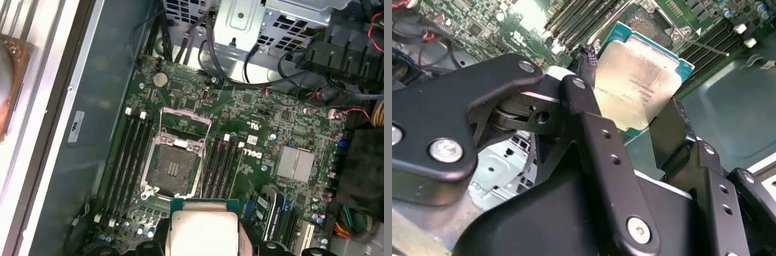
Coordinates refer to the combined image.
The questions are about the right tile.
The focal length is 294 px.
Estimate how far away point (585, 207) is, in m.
0.072
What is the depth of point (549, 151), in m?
0.109
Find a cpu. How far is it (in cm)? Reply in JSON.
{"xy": [637, 80], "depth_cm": 14.7}
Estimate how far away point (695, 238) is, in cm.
8.1
